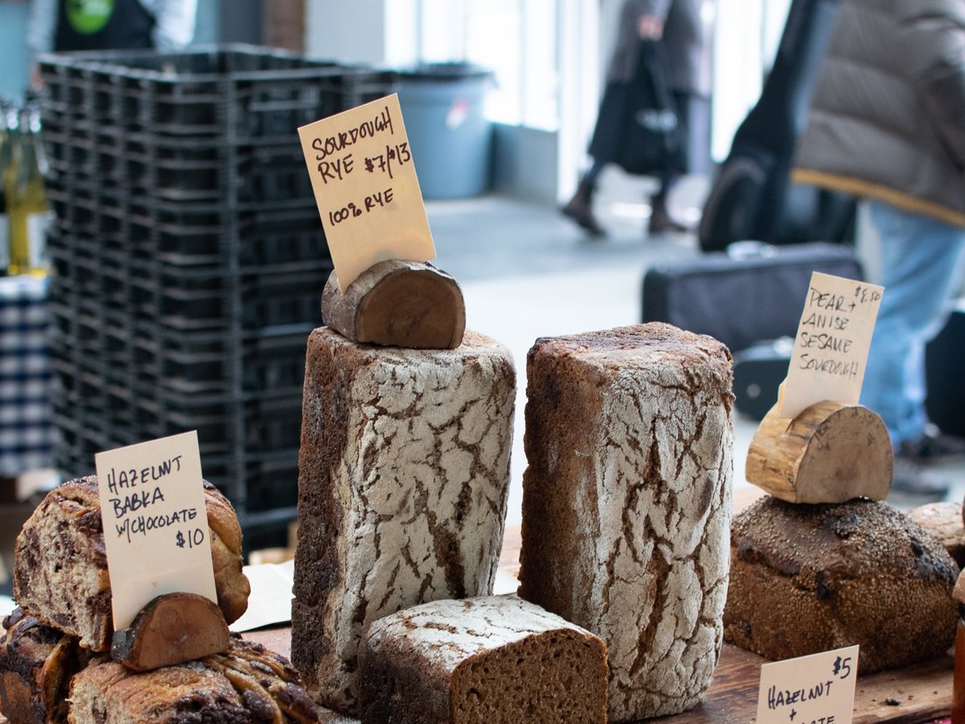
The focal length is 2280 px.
Find the distance between the black plastic crate near (207, 90) and the camera. [cm] A rough figure will do. Return JSON.
Answer: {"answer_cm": 291}
For the wine bottle near (27, 199) and pixel (86, 532), which is farther from the camera? Return JSON.
Answer: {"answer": "wine bottle near (27, 199)"}
farther from camera: pixel (825, 711) than pixel (256, 113)? Return JSON.
Answer: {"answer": false}
Range to pixel (338, 398) (cm)? A rough figure will do. Return JSON.
Answer: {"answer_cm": 223}
If you stretched a string from the black plastic crate near (207, 90) straight to the wine bottle near (27, 199), how long would it be (cm)? A rough figure will do. Return JSON.
Answer: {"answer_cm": 85}
Not the pixel distance, the real one: how far is pixel (338, 398) from pixel (86, 532) (cm)? A rough figure will do. Return JSON.
Answer: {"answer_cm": 29}
